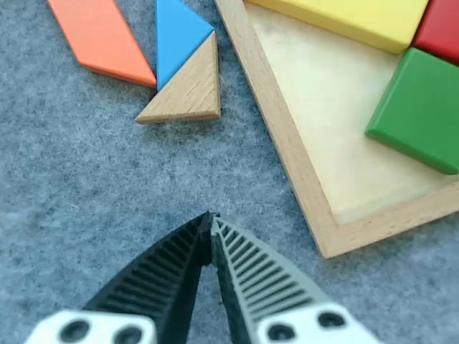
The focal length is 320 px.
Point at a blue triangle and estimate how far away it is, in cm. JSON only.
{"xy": [182, 30], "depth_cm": 13.0}
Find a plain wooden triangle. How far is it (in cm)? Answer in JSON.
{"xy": [190, 96], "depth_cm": 12.7}
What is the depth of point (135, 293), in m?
0.086
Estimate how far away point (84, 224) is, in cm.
13.8
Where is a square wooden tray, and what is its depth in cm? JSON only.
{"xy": [318, 82], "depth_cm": 12.9}
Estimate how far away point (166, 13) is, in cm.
13.1
